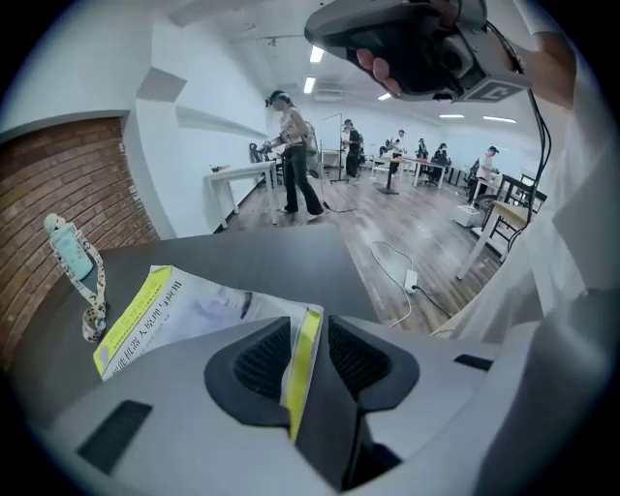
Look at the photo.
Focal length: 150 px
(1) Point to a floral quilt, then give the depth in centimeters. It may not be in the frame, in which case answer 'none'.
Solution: none
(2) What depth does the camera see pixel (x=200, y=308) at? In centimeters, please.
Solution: 15.0 centimetres
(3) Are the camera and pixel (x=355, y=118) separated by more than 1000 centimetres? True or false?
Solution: false
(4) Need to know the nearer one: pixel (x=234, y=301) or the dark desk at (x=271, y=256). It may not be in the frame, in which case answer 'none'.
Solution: pixel (x=234, y=301)
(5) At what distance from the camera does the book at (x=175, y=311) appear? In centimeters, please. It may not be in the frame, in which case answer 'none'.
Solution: 14.1 centimetres
